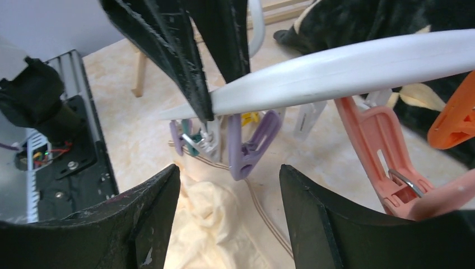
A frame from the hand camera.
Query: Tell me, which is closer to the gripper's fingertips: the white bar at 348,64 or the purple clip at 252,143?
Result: The purple clip
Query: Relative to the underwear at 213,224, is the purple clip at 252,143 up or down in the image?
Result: Up
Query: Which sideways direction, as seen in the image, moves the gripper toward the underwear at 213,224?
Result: Left
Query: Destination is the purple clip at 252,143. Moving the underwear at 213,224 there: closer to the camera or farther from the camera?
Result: Closer
